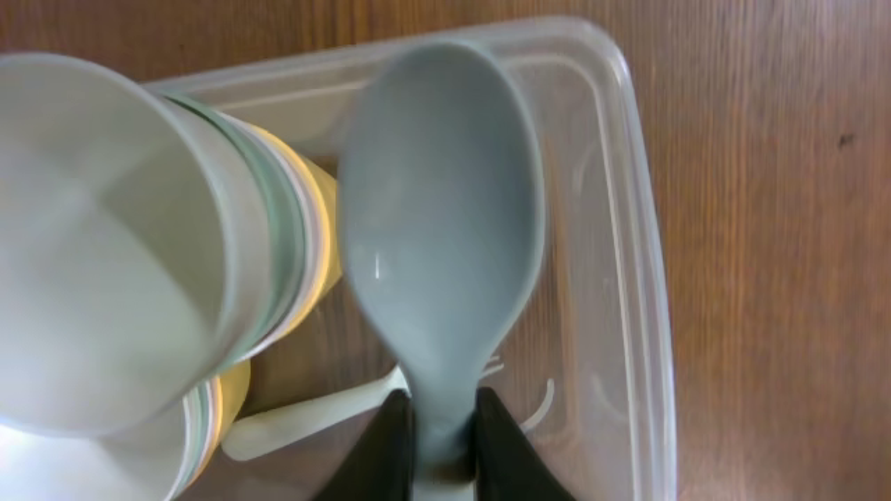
Input: lateral offset of the container at column 602, row 439 from the end effector's fingertips. Use cm. Round it. Count right as positive.
Output: 8
Input: how about the container at column 602, row 439, up or down from the gripper's centerline in the gripper cam?
Output: down
Input: Determine whether the white fork is within 9.8 centimeters of the end-effector fingertips. Write 1 for yes and 0 for no.
Output: 0
